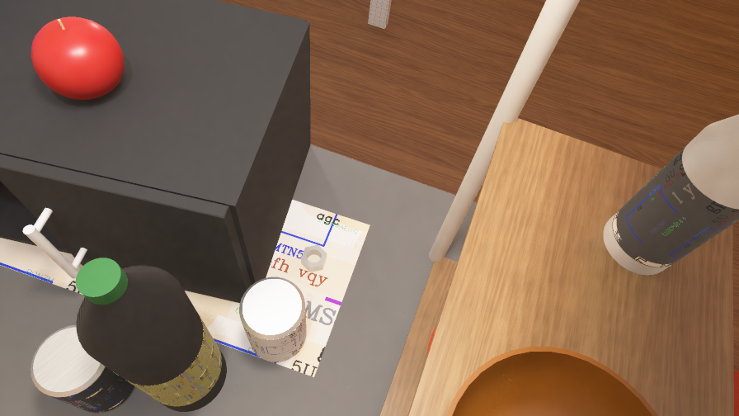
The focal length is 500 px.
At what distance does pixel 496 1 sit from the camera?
2.544m

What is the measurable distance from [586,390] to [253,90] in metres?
0.428

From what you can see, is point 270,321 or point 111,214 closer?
point 111,214

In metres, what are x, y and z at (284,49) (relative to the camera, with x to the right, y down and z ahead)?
(-0.099, -0.186, 0.584)

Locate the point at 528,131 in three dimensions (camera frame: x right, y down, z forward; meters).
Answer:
(0.147, -0.070, 0.461)

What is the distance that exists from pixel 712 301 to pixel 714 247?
52 mm

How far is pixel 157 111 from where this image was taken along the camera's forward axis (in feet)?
1.704

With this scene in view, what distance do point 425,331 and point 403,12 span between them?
6.832 feet

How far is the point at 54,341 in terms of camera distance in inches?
20.53

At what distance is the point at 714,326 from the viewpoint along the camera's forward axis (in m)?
0.379

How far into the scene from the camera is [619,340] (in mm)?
366

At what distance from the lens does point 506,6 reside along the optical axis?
2.532 m

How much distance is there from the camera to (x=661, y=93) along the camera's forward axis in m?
2.314

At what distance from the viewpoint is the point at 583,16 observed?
8.362 feet

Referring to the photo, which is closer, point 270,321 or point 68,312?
point 270,321

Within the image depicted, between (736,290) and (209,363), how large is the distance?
6.529ft

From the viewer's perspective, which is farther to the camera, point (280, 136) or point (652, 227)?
point (280, 136)
